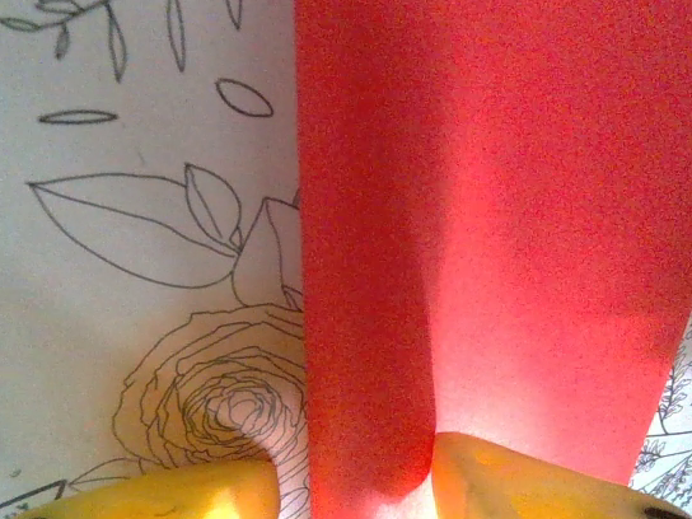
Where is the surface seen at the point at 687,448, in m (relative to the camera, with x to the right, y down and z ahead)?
(0.097, 0.053, 0.140)

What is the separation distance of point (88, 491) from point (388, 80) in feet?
0.248

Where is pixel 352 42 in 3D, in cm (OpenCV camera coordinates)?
(0.1, -2.7, 6.3)

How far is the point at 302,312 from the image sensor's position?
7.6 cm

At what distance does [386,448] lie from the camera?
0.092 metres

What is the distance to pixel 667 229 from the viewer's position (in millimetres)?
98

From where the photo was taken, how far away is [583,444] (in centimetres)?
11.7

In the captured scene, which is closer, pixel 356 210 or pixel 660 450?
pixel 356 210

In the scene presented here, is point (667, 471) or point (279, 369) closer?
point (279, 369)

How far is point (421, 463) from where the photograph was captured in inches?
3.82

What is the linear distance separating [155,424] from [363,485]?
4.3 cm

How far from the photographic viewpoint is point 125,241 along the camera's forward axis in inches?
2.44

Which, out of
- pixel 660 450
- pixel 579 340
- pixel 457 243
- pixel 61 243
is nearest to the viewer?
pixel 61 243

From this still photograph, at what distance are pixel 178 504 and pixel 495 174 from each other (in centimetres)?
6.8

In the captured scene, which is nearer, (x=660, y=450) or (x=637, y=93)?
(x=637, y=93)

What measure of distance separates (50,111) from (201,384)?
0.139 ft

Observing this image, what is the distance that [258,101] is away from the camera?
0.061 meters

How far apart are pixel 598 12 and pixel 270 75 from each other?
5.0cm

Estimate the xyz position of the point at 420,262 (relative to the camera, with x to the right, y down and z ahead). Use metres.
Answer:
(0.012, 0.001, 0.079)

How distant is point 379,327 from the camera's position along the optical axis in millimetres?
81

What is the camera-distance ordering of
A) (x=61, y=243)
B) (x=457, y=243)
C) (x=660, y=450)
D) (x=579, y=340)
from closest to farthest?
(x=61, y=243) < (x=457, y=243) < (x=579, y=340) < (x=660, y=450)

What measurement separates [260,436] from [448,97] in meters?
0.061

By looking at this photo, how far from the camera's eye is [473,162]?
0.251 feet
